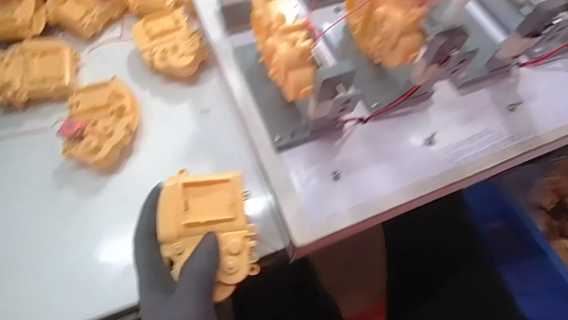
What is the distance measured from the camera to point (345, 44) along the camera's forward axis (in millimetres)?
333

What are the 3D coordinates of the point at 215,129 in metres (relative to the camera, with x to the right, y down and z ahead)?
(-0.080, -0.035, 0.374)

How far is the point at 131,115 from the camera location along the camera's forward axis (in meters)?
0.344

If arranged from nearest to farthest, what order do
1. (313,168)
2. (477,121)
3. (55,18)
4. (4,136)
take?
(313,168) < (477,121) < (4,136) < (55,18)

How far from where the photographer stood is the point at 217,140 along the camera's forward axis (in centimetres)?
37.0

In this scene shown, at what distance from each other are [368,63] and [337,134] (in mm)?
87

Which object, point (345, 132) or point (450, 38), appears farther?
point (345, 132)

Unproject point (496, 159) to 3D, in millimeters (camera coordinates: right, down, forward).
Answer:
(197, -1, 296)

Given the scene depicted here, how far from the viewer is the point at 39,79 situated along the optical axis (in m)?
0.358

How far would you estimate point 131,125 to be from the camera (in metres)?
0.339

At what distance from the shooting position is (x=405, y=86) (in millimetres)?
302

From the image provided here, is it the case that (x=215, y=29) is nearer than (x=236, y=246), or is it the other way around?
(x=236, y=246)

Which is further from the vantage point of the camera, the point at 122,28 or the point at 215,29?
the point at 122,28

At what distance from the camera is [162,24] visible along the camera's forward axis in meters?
0.392

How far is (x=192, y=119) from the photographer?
37.9cm

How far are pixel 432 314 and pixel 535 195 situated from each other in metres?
0.597

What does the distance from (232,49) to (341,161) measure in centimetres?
16.1

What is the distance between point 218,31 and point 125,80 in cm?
14.2

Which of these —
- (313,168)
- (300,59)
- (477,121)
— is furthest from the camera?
(477,121)

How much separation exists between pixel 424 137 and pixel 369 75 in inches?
3.20

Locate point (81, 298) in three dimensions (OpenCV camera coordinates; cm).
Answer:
(-23.6, 16.1, 37.2)

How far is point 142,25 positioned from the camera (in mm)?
392

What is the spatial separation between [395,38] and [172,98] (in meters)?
0.260
